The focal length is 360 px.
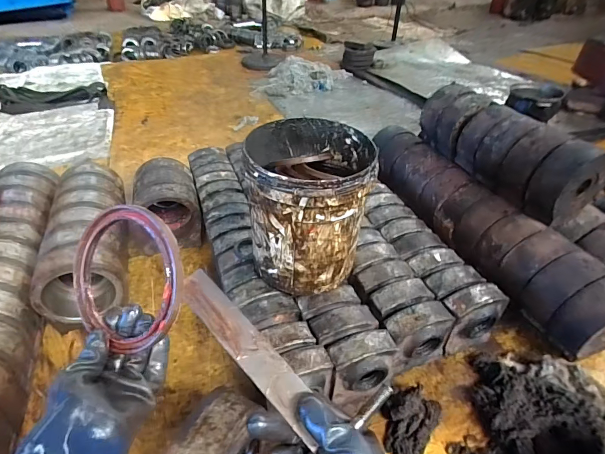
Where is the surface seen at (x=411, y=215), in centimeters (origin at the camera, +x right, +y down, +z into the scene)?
(35.0, -3.8, 119.0)

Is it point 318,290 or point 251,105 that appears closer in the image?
point 318,290

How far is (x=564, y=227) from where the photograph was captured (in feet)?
3.775

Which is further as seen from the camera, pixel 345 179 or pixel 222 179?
pixel 222 179

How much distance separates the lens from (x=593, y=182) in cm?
102.9

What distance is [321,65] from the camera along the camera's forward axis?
8.856 ft

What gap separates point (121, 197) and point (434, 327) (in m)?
1.085

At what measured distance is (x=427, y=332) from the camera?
87.0cm

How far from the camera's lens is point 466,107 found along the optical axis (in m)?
1.223

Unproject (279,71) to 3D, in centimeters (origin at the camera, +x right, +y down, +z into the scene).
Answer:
(-17.3, -115.0, 268.5)

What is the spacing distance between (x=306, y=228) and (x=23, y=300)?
768 millimetres

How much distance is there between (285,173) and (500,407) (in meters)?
0.742

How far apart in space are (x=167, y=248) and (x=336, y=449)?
23.7 centimetres

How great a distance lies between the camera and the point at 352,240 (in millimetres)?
853

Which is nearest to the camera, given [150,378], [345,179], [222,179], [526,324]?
[150,378]

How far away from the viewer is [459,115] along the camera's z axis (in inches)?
48.56

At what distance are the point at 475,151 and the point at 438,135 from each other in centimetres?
16.3

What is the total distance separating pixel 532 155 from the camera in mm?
1046

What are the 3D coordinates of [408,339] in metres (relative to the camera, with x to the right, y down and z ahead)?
(0.248, 0.264, 0.869)

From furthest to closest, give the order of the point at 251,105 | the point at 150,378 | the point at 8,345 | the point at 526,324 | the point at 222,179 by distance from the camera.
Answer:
1. the point at 251,105
2. the point at 222,179
3. the point at 526,324
4. the point at 8,345
5. the point at 150,378

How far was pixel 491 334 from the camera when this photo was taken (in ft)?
3.517

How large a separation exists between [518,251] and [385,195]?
0.421 meters
